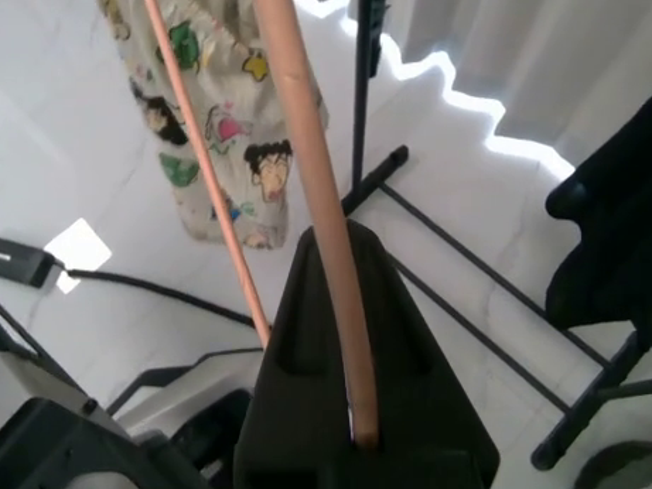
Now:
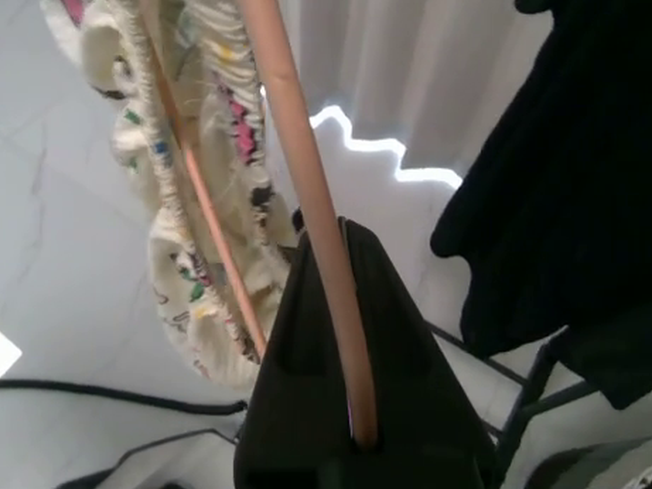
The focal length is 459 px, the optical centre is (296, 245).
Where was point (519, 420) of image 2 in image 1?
[592, 401]
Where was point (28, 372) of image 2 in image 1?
[124, 269]
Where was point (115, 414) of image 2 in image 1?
[195, 320]
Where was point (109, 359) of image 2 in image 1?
[195, 269]
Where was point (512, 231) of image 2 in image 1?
[639, 199]
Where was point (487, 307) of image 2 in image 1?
[588, 277]
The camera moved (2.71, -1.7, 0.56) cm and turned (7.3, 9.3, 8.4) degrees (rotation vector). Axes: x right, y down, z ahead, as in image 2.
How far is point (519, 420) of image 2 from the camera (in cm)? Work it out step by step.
Same point in image 1: (592, 401)
Lens distortion: small
Corrected for the turn = (592, 401) rotated by (-7.3, -9.3, -8.4) degrees = (528, 413)
Parallax in x = 528 − 519 = 9 px, too small to triangulate
Estimated depth ≈ 101.0 cm
